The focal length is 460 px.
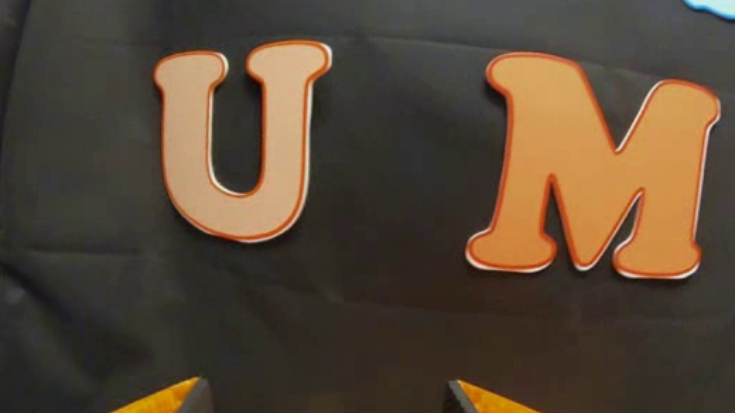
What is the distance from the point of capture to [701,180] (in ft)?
1.678

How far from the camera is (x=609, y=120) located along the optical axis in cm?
54.2

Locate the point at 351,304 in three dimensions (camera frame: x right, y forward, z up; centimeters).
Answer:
(-2.2, 62.3, -15.8)

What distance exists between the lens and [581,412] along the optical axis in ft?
1.956

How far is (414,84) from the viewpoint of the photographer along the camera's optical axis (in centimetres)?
58.4

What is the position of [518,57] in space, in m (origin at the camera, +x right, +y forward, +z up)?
(0.207, 0.557, 0.226)

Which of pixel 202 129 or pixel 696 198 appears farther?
pixel 202 129

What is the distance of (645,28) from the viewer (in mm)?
523

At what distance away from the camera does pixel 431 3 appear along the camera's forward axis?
573mm

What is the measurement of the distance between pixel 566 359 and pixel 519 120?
0.391m

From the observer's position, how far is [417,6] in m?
0.576

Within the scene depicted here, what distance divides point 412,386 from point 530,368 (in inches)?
7.01

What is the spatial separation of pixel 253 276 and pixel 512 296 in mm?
371

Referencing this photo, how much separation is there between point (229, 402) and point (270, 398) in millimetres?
74

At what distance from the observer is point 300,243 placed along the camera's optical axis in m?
0.628

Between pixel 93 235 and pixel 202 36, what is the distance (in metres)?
0.405

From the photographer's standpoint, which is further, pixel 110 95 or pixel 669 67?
pixel 110 95

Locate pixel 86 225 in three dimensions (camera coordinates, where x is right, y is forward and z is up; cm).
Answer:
(-44.2, 61.6, -3.8)

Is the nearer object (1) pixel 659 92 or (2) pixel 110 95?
(1) pixel 659 92

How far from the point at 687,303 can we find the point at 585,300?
183 mm

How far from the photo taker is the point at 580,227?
1.821ft
